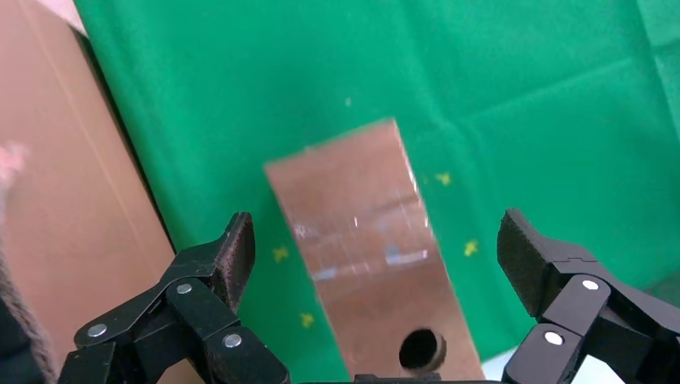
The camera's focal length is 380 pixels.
Operator: The box at (364, 232) from the spot at pixel (342, 130), distance? (Use "skip" if it's out of view.)
Robot: roughly 243 mm
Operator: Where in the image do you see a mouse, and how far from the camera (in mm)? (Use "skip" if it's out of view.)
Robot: skip
